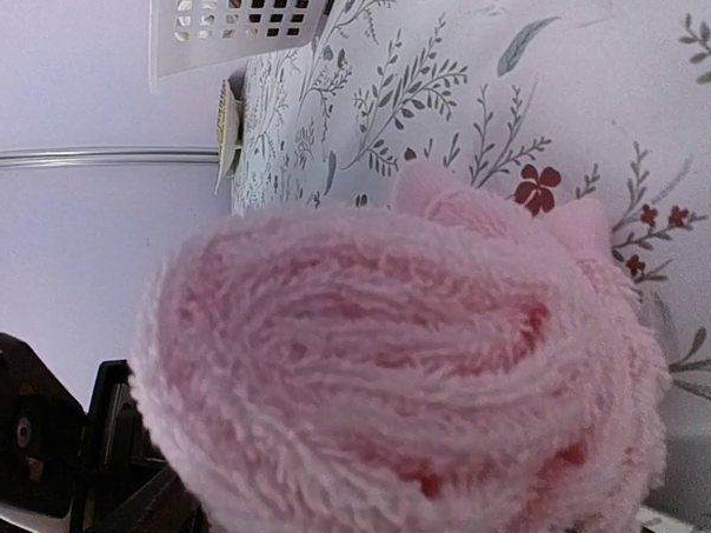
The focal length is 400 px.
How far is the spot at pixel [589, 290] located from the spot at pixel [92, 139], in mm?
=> Between the spot at pixel [589, 290] and the spot at pixel [92, 139], the distance is 906 mm.
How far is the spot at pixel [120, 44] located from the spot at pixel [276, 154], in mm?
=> Between the spot at pixel [120, 44] and the spot at pixel [276, 154], the distance is 403 mm.
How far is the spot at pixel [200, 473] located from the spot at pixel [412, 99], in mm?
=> Between the spot at pixel [200, 473] and the spot at pixel [412, 99], the distance is 136 mm.
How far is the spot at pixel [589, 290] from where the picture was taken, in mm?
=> Seen from the camera, the spot at pixel [589, 290] lies at a depth of 62 mm.
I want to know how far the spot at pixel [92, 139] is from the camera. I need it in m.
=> From where the picture was taken, the spot at pixel [92, 139] is about 0.691 m away.
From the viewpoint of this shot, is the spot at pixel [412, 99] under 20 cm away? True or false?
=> true
